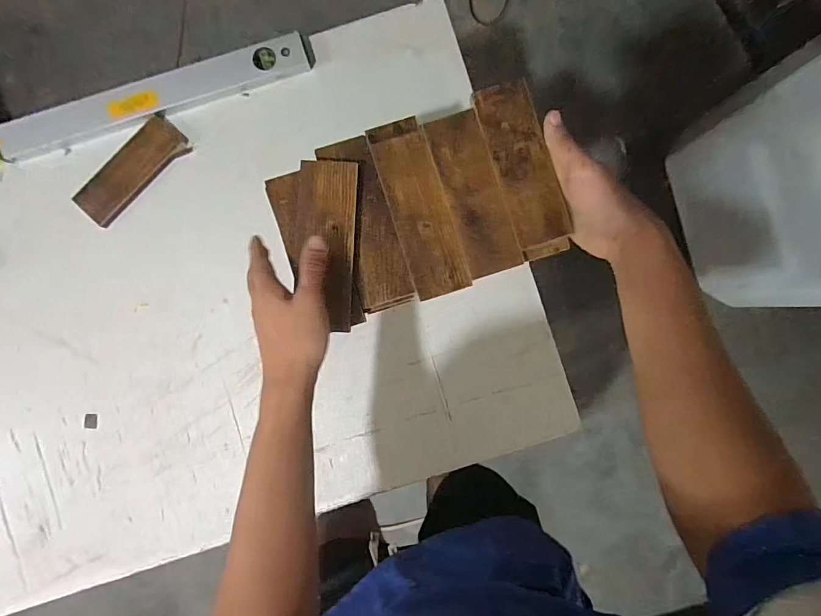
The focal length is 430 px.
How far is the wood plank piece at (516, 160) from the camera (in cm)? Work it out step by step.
Edge pixels: (497, 85), (552, 254)
Physical span ≈ 19.0 cm
Span in pixels = √((552 − 497)² + (254 − 85)²) = 178 px
Distance from the camera = focal length × physical span ÷ span in pixels = 430 × 19.0 ÷ 178 = 45.9 cm
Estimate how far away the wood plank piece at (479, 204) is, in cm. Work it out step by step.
Edge pixels: (448, 115), (499, 272)
Physical span ≈ 17.6 cm
Span in pixels = √((499 − 448)² + (272 − 115)²) = 165 px
Distance from the camera = focal length × physical span ÷ span in pixels = 430 × 17.6 ÷ 165 = 45.9 cm
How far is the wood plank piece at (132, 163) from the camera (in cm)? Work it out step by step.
Edge pixels: (177, 128), (88, 217)
Physical span ≈ 18.9 cm
Span in pixels = √((177 − 88)² + (217 − 128)²) = 126 px
Distance from the camera = focal length × physical span ÷ span in pixels = 430 × 18.9 ÷ 126 = 64.5 cm
